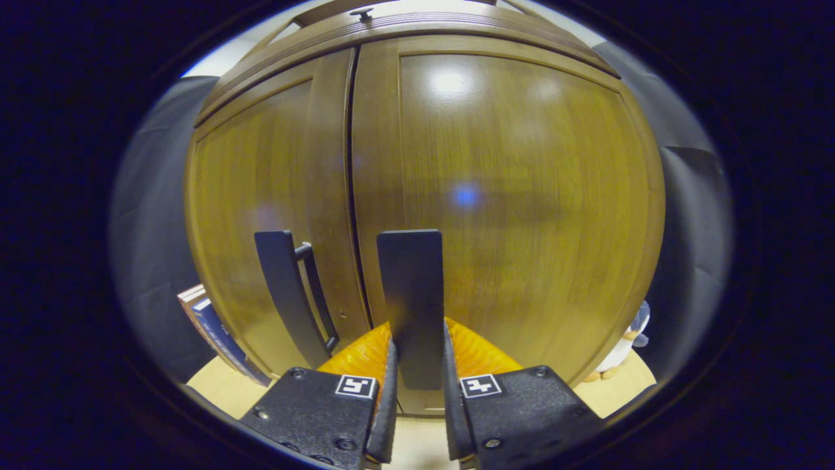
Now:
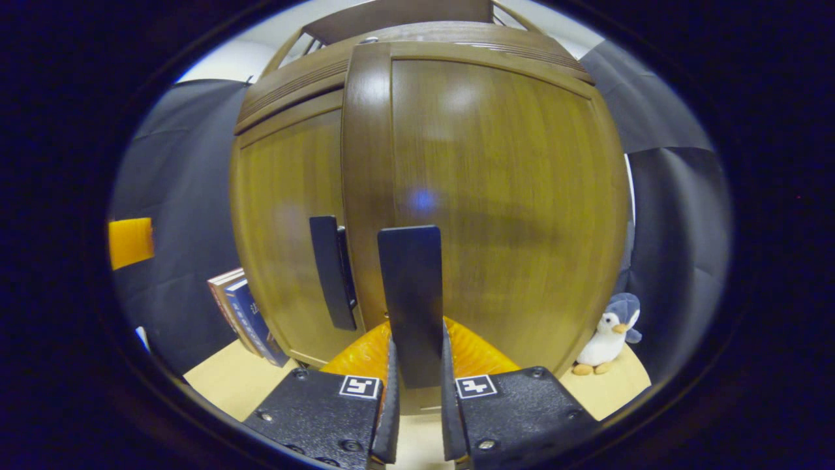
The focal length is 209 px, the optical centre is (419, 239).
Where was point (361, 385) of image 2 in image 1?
on the gripper
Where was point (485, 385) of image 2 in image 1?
on the gripper
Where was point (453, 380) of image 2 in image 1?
on the gripper
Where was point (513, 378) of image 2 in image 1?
on the gripper
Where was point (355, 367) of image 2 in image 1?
on the gripper
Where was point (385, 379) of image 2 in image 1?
on the gripper
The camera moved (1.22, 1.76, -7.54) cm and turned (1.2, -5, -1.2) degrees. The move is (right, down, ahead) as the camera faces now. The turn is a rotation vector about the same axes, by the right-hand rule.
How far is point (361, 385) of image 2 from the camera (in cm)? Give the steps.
In image 1: it moves with the camera, so can't triangulate
Depth by eye ~ 6.0 cm
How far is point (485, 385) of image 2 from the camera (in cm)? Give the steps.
In image 1: it moves with the camera, so can't triangulate
Depth by eye ~ 5.8 cm
